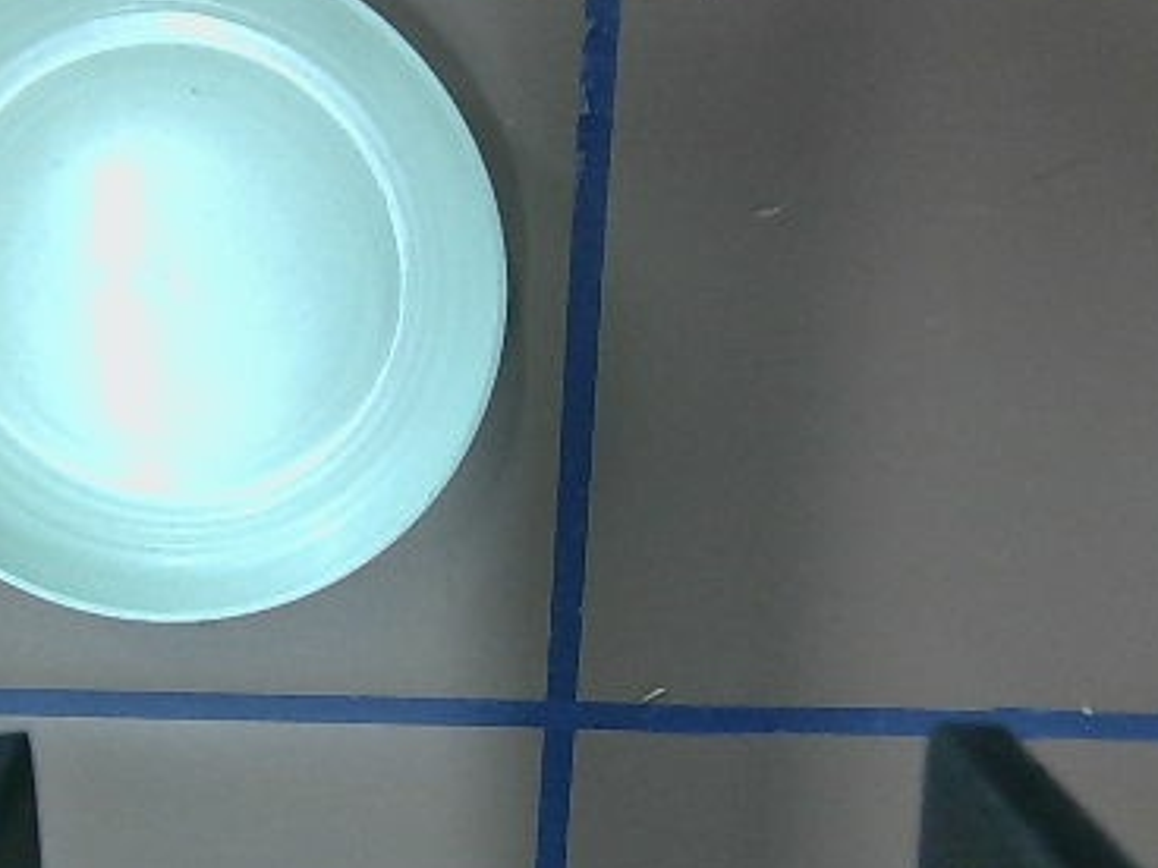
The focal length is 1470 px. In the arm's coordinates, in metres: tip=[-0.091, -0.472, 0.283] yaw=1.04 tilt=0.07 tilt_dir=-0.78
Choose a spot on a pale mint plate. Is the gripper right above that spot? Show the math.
Pale mint plate: at (152, 262)
Where the gripper would land: (448, 282)
Gap right in the picture: about -0.086 m
Gap up in the picture: about 0.005 m
Picture right, in the arm's axes = (cos(yaw), sin(yaw)) = (cos(1.04), sin(1.04)) = (0.506, 0.862)
Picture up, in the arm's axes = (-sin(yaw), cos(yaw)) = (-0.862, 0.506)
Move = gap right * picture right + gap up * picture up = -0.086 * (0.506, 0.862) + 0.005 * (-0.862, 0.506) = (-0.048, -0.072) m
Target = tip + move = (-0.091, -0.472) + (-0.048, -0.072) = (-0.139, -0.544) m
Length of the move = sqrt((-0.048)^2 + (-0.072)^2) = 0.087 m
Lined up (within 0.02 m)? 0.087 >= 0.02, so no
